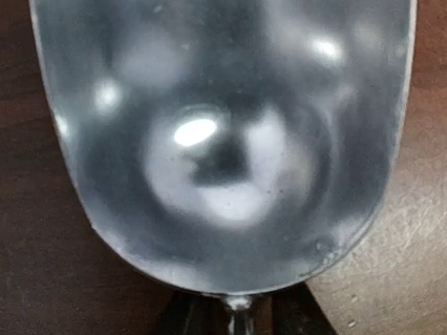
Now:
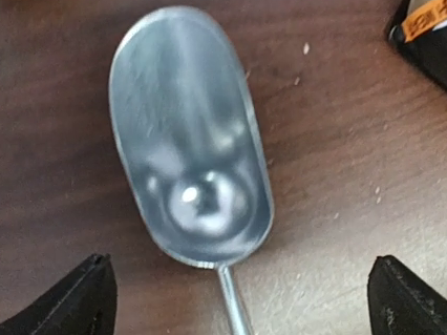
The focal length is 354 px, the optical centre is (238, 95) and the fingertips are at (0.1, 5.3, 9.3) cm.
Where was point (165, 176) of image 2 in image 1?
[143, 89]
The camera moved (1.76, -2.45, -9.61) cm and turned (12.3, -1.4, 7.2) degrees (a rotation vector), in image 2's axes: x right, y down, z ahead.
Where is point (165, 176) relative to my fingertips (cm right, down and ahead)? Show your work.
In image 1: (143, 89)
Lens distortion: too large to triangulate
Estimated depth ≈ 14.4 cm
Right of the camera ≈ -3.1 cm
Down from the camera ≈ 3.4 cm
From the fingertips = (right, down, depth) - fingertips = (-3.1, 3.4, 14.4) - (0.1, 5.3, 9.3) = (-3.2, -1.9, 5.1) cm
Would closing now pinch that exact spot? no
